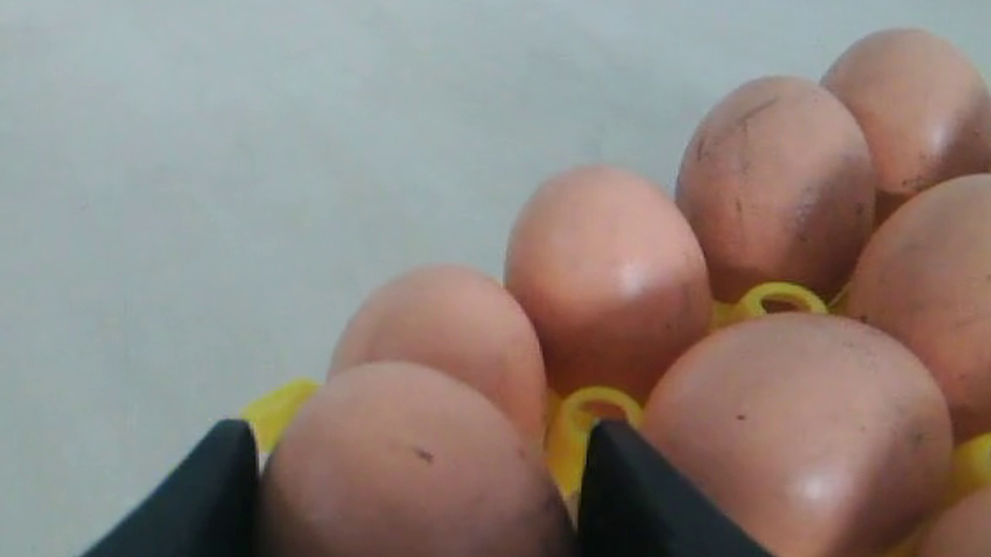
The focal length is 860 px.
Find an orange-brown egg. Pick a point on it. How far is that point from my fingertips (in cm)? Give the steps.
Where the fingertips would meet: at (424, 481), depth ≈ 12.0 cm
Orange-brown egg: at (774, 184), depth ≈ 19.0 cm
Forward = object depth - fingertip depth = 19.0 - 12.0 = 7.0 cm
Right of the fingertips ≈ 7.7 cm
Down from the fingertips ≈ -4.7 cm
Straight-line distance = √(forward² + right² + down²) = √(7.0² + 7.7² + (-4.7)²) = 11.4 cm
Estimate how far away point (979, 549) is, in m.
0.121
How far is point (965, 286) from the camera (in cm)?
15.7
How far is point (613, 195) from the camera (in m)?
0.178
